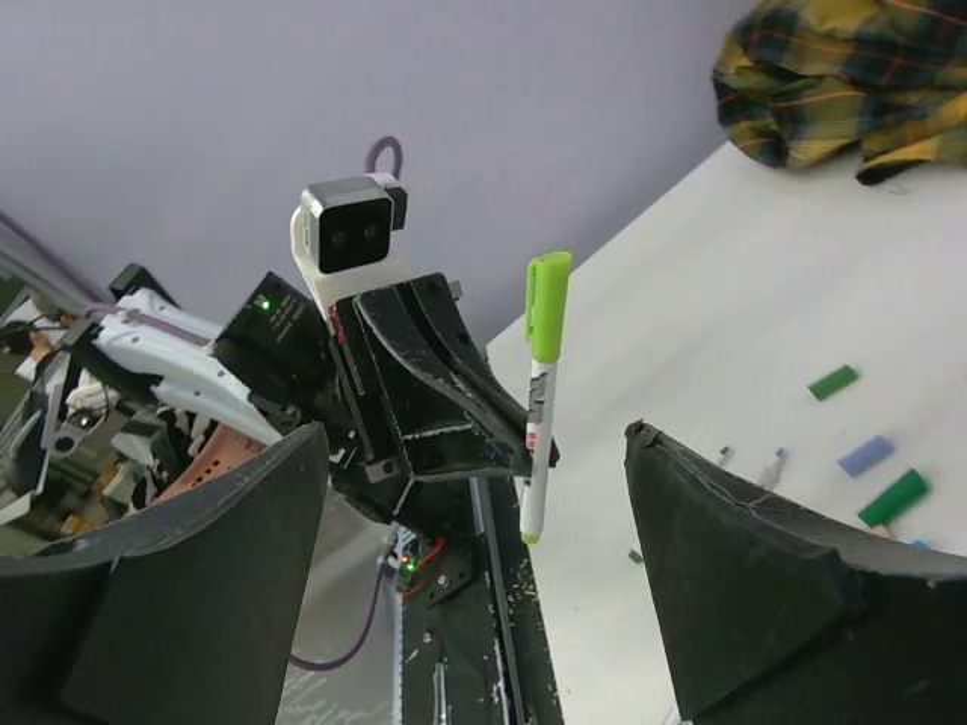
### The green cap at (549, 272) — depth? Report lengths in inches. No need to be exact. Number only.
8

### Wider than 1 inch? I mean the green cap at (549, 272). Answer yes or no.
no

